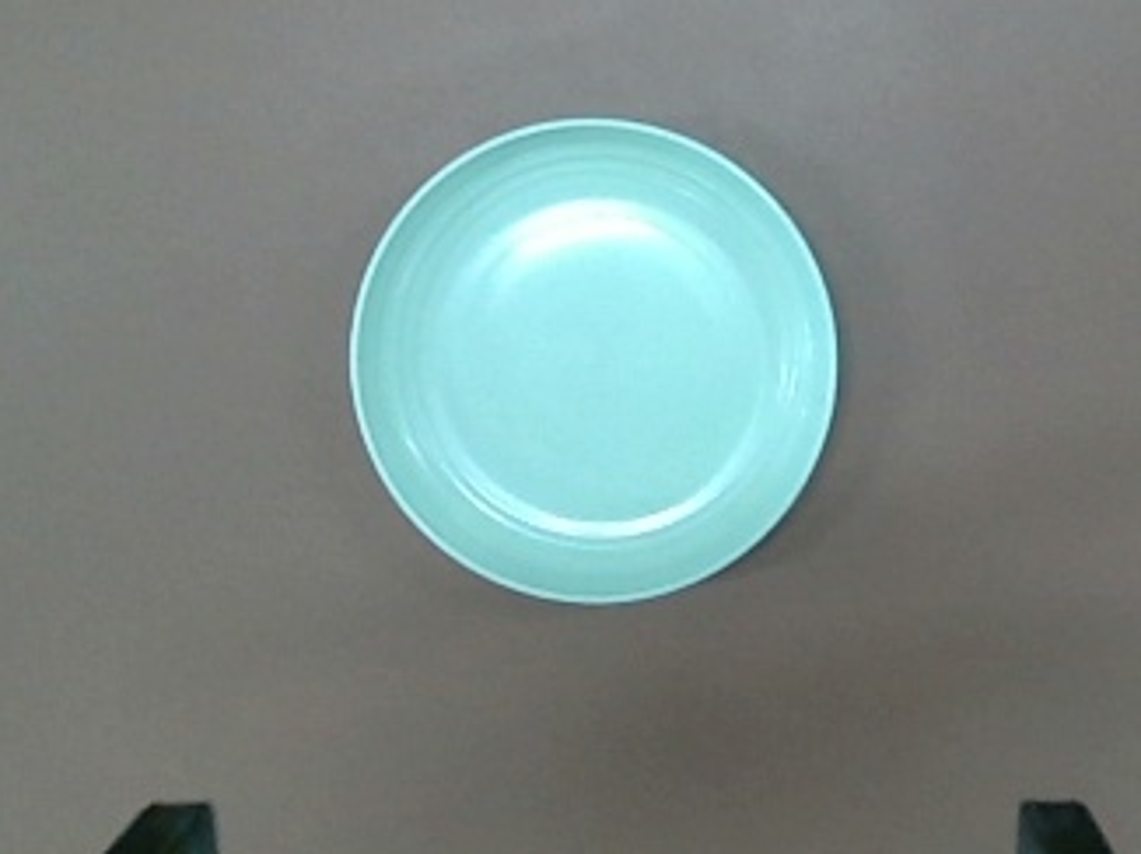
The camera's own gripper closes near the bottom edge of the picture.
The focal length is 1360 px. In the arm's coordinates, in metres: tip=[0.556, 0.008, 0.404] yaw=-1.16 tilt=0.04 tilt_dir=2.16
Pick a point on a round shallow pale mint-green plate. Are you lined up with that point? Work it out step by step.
Round shallow pale mint-green plate: pixel (593, 337)
Going straight down, the gripper lands at: (725, 376)
Offset right in the image ≈ -0.055 m
Offset up in the image ≈ 0.017 m
Image right, in the arm's axes = (cos(yaw), sin(yaw)) = (cos(-1.16), sin(-1.16)) = (0.399, -0.917)
Image up, in the arm's axes = (-sin(yaw), cos(yaw)) = (0.917, 0.399)
Move = offset right * image right + offset up * image up = -0.055 * (0.399, -0.917) + 0.017 * (0.917, 0.399) = (-0.006, 0.057) m
New position = tip + move = (0.556, 0.008) + (-0.006, 0.057) = (0.550, 0.065) m
Distance to move = sqrt((-0.006)^2 + 0.057^2) = 0.057 m
Lined up (within 0.02 m)? 0.057 >= 0.02, so no
